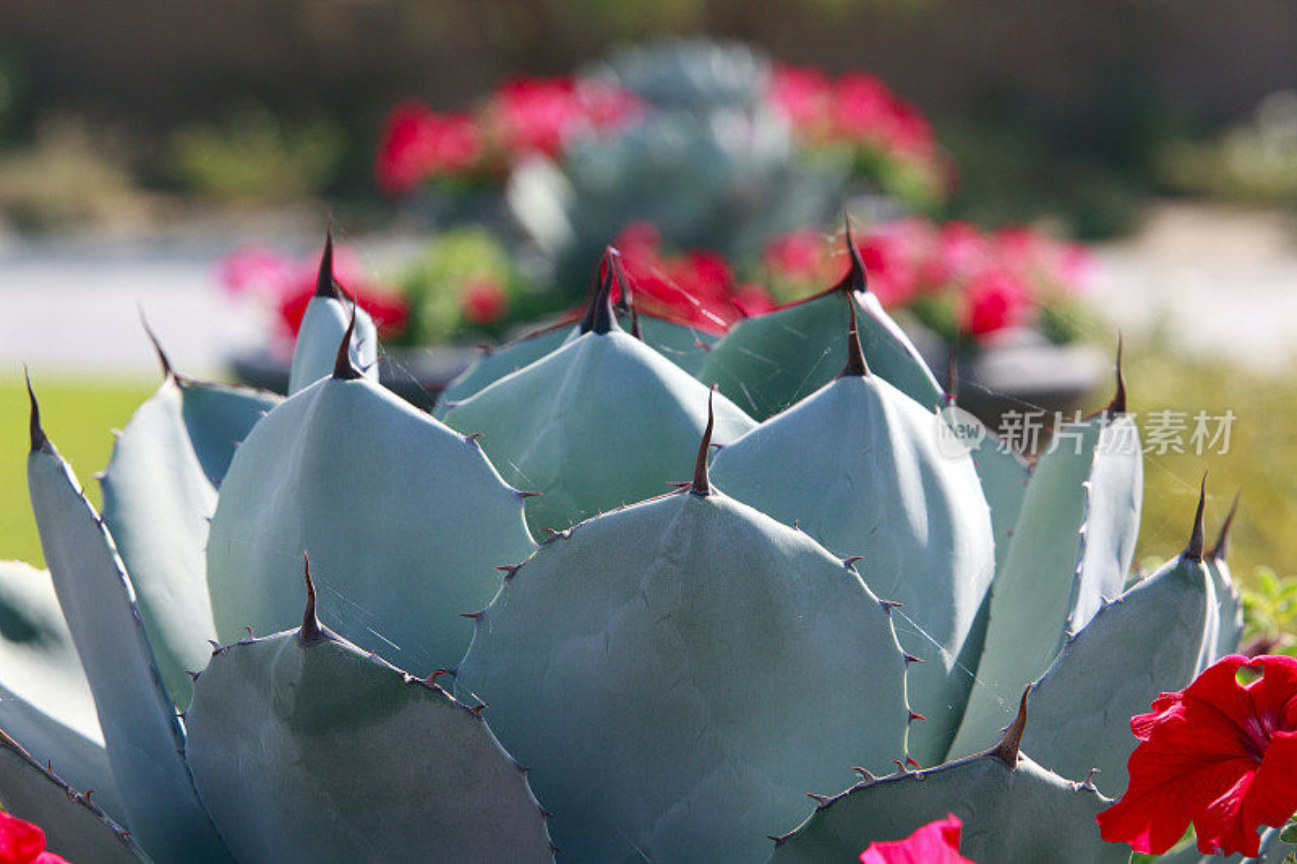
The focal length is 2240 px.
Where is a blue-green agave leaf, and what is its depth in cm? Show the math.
Pixel: (119, 663)
Edge pixels: (34, 397), (187, 858)
Size in the image = √((187 − 34)² + (858 − 397)²) = 486 px
Physical size ≈ 22.3 cm
Distance from the camera = focal length × physical size / size in the image = 2240 × 22.3 / 486 = 102.8 cm
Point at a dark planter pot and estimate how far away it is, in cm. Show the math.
Pixel: (976, 372)
Edge pixels: (237, 372), (1106, 372)
Size in the image = 1106 − 237 = 869 px
Physical size ≈ 82.2 cm
Distance from the camera = focal length × physical size / size in the image = 2240 × 82.2 / 869 = 211.9 cm
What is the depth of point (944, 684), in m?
1.04
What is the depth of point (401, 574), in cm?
101.6
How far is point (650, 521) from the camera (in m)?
0.99
